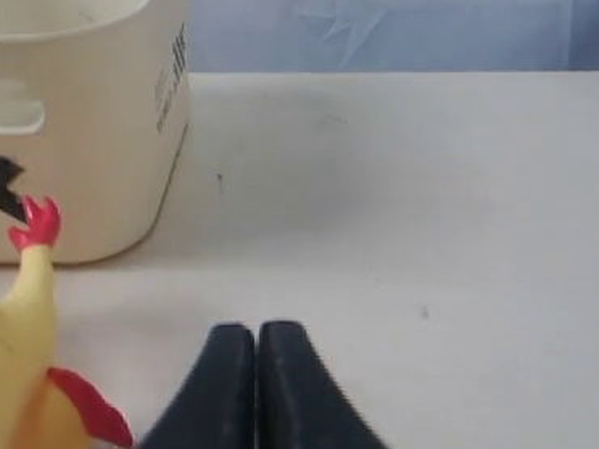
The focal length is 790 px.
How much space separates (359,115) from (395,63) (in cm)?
21.7

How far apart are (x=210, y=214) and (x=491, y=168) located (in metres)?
0.194

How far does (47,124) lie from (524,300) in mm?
263

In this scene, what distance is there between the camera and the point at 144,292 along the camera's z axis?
43.5 centimetres

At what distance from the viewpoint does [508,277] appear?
445mm

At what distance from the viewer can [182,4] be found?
1.646 feet

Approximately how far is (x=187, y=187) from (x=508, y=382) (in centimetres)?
24.2

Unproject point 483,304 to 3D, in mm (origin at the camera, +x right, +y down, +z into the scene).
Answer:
(96, 42, 426)

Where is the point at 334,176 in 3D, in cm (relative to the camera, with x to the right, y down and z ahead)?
(2.3, -3.3, 53.5)

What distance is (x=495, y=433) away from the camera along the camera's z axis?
0.357 m

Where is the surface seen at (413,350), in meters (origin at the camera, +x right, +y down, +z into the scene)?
(0.055, 0.061, 0.398)

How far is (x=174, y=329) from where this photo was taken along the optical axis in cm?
41.1

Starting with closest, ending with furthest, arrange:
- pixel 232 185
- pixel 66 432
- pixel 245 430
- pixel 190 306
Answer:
pixel 245 430, pixel 66 432, pixel 190 306, pixel 232 185

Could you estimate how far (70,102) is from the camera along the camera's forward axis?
384 mm

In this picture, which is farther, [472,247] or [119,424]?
[472,247]

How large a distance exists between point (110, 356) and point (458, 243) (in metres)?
0.208

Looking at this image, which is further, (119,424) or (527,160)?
(527,160)

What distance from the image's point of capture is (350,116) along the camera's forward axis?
23.96 inches

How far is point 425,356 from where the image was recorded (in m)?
0.395

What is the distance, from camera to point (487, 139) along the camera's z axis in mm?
577

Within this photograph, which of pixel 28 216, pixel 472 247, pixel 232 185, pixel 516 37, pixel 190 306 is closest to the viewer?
pixel 28 216

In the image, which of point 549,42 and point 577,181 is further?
point 549,42

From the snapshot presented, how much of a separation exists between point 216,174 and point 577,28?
433 millimetres
